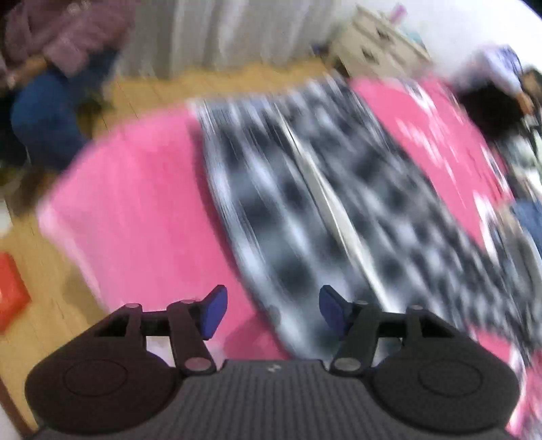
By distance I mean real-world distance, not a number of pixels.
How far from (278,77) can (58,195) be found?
136.3cm

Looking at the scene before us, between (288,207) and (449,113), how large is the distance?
0.90m

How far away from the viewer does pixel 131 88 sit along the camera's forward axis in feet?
2.89

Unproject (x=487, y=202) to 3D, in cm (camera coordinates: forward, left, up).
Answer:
(50.3, -59.5, 8.7)

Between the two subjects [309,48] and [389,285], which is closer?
[389,285]

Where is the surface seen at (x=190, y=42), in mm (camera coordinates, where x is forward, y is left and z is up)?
(844, 352, 847)

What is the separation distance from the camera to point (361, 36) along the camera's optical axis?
124.7 centimetres

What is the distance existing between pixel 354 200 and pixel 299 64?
152.5cm

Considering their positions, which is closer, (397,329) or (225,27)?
(397,329)

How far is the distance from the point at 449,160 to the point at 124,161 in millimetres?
638

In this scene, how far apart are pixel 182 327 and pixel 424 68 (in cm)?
172.4

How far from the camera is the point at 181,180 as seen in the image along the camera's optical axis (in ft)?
0.71

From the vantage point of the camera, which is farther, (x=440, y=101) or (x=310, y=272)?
(x=440, y=101)

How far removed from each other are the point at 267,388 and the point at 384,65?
1.82 metres

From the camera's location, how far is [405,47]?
108.2cm

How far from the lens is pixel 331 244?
0.25m

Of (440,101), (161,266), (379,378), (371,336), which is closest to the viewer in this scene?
(379,378)

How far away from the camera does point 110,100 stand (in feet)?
2.70

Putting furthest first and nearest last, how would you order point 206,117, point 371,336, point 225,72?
1. point 225,72
2. point 206,117
3. point 371,336

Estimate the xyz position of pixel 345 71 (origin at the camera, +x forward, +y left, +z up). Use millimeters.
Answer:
(1517, -542, 1178)

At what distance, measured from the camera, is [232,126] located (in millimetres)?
257

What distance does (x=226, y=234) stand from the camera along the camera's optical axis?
8.62 inches

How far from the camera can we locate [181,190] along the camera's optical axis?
0.700 ft
